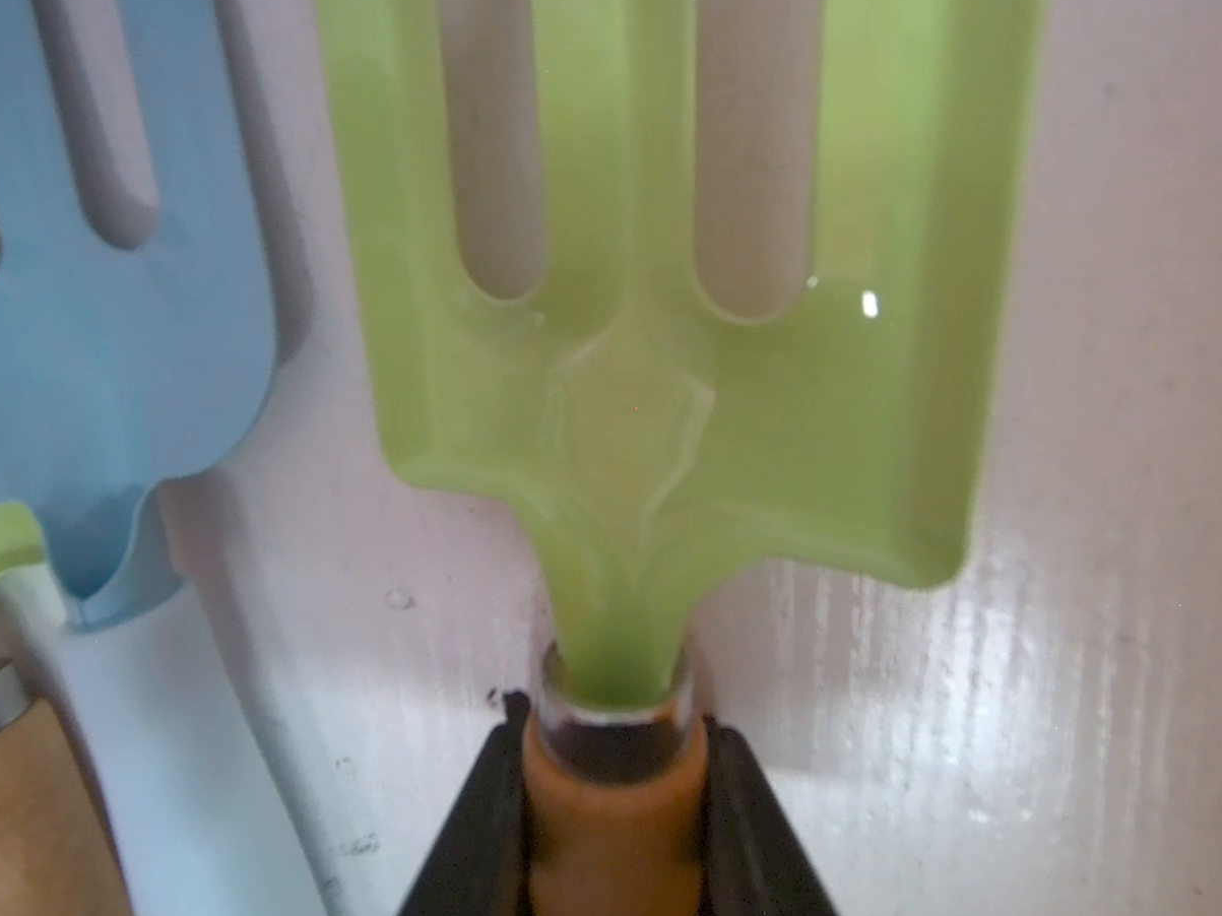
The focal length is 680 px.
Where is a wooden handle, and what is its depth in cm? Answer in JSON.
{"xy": [616, 837], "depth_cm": 7.2}
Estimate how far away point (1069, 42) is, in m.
0.070
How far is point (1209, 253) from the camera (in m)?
0.073
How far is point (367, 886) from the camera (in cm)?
12.1
